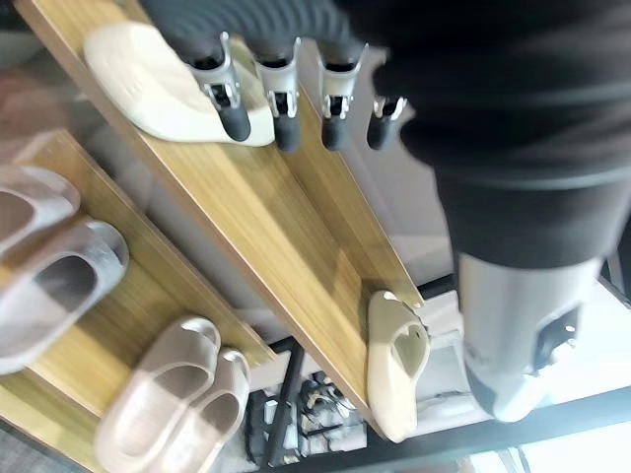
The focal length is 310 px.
Query: Say which is nearer to the lens: pixel [381, 211] or pixel [457, 142].
Result: Pretty sure it's pixel [457, 142].
Query: distance camera pixel [541, 211]
[cm]
Result: Looks like 6 centimeters.
Query: camera to pixel [211, 347] distance pls
[cm]
Result: 57 centimeters, roughly.
Query: Q: distance between pixel [381, 211] and pixel [128, 179]? [cm]
Result: They're about 45 centimeters apart.
Query: camera to pixel [105, 305] distance pls
[cm]
Result: 50 centimeters from the camera.
